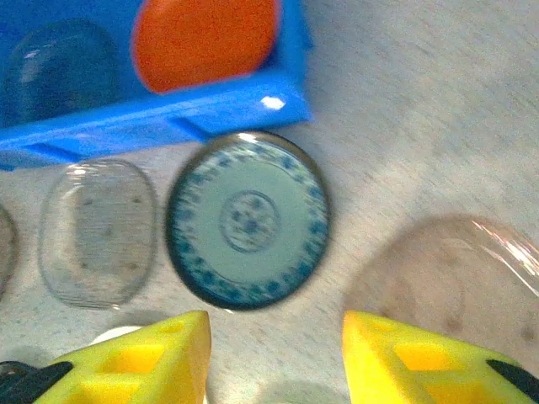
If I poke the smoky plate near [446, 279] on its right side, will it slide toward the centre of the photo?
yes

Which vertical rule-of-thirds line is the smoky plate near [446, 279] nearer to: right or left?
right

